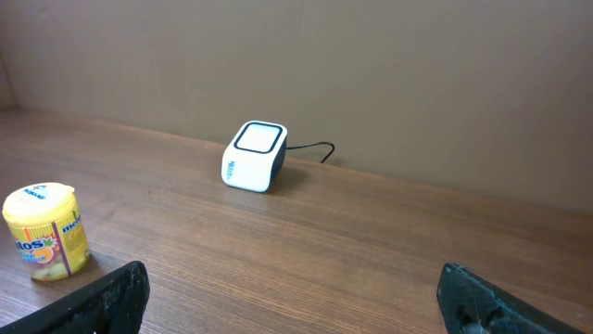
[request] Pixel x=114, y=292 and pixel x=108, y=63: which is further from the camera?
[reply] I'd go with pixel x=108, y=63.
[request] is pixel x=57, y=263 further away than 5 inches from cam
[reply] Yes
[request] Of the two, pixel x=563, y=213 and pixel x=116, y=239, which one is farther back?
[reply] Looks like pixel x=563, y=213.
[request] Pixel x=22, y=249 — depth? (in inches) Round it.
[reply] It's about 12 inches away.
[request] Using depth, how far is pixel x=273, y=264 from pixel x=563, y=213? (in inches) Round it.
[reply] I get 21 inches.
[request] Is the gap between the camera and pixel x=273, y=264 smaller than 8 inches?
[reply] No
